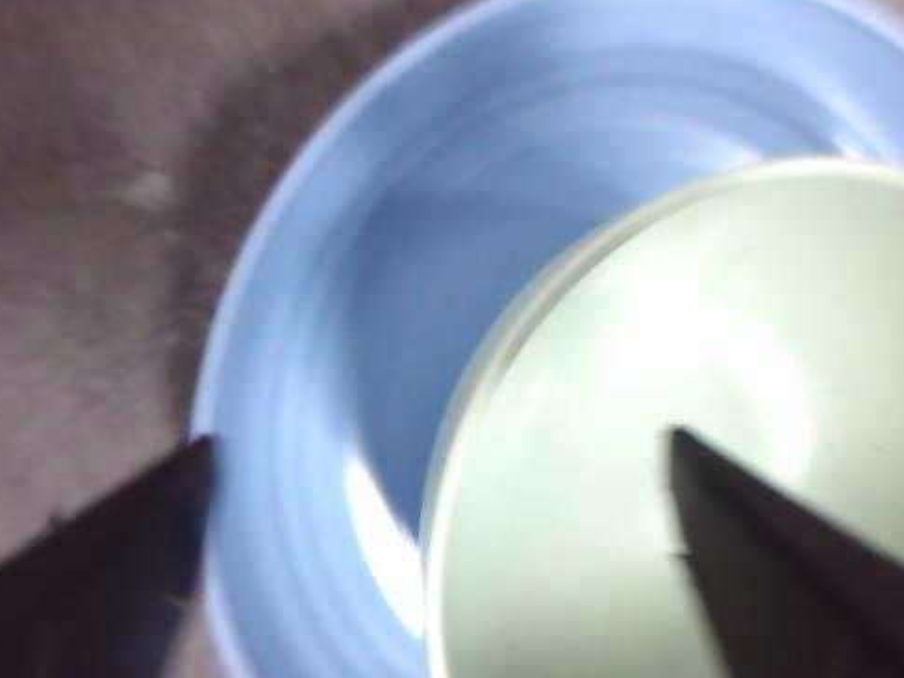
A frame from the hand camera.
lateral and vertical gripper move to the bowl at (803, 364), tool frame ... right 8 centimetres, down 2 centimetres
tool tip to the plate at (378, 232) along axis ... 6 centimetres
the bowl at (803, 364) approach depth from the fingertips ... 7 centimetres
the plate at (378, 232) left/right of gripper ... left
